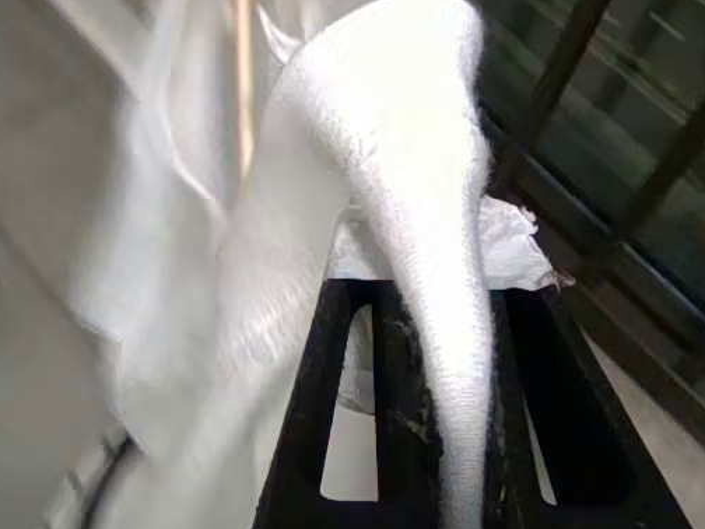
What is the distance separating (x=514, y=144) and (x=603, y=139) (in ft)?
0.30

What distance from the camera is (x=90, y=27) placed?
1.25 meters

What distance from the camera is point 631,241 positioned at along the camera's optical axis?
824 mm

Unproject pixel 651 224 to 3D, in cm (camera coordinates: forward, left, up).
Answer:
(81.0, -26.7, 3.6)

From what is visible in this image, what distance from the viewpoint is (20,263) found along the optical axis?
113.3cm

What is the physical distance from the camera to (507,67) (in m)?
0.85

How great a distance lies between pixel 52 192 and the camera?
3.890 ft

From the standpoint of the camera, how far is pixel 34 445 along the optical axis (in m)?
1.02

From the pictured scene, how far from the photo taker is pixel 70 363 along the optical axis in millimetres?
1076

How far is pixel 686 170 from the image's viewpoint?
755mm

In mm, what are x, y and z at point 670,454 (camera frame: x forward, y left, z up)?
(813, -286, -171)

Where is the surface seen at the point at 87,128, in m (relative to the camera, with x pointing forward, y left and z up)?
(1.246, 0.368, 0.189)

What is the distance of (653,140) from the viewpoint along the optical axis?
76.9 centimetres
